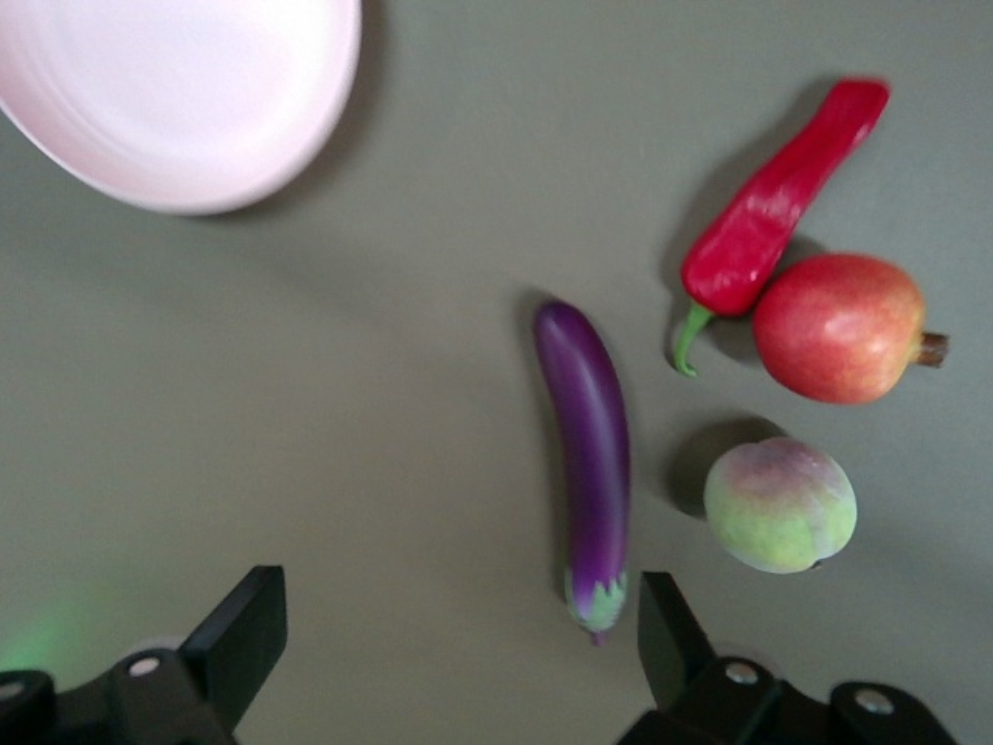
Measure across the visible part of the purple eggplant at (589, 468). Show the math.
Real span ≈ 4.0 cm
Edge pixels: (564, 472), (630, 464)
Apparent span = √((630 − 564)² + (472 − 464)²) = 66 px
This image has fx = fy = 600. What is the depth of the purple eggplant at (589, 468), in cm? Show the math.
Distance from the camera = focal length × real span ÷ apparent span = 600 × 4.0 ÷ 66 = 36.4 cm
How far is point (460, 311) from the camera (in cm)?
35.8
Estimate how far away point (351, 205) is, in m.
0.338
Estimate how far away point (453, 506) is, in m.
0.403
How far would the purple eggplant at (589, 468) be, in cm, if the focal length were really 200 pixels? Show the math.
Distance from the camera = focal length × real span ÷ apparent span = 200 × 4.0 ÷ 66 = 12.1 cm
